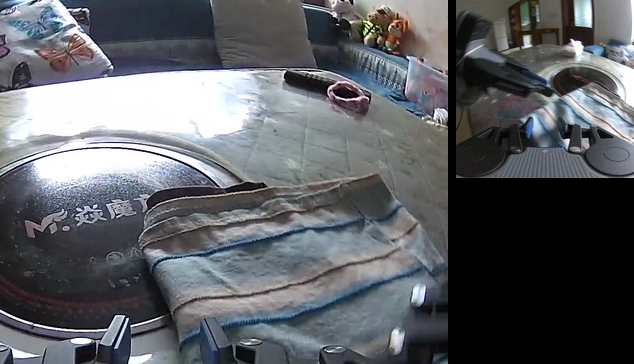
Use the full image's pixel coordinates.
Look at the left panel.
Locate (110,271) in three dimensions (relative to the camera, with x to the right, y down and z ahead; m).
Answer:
(-0.076, 0.061, 0.250)

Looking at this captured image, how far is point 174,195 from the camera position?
0.978 feet

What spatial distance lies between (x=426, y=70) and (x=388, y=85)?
0.303 m

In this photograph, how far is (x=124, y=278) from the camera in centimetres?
24.7

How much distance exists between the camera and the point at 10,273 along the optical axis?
23.1cm

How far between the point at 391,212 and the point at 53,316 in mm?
279

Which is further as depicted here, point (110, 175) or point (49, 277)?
point (110, 175)

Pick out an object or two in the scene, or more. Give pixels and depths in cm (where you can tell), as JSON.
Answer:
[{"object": "folded cloth", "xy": [288, 262], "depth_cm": 24.9}, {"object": "pink ring", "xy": [347, 96]}, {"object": "black glass inset", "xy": [59, 246]}, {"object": "black remote", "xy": [311, 78], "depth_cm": 68.5}]

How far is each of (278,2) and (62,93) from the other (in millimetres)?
1822

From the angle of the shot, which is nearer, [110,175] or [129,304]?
[129,304]

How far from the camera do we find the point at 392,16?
2137mm

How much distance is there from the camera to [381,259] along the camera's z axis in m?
0.261

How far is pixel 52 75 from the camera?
1.347m

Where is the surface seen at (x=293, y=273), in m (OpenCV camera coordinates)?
(0.046, 0.058, 0.243)

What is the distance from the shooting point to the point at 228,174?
0.381 metres

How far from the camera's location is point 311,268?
0.806 ft

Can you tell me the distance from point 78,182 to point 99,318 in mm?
155

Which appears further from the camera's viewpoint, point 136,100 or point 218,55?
point 218,55
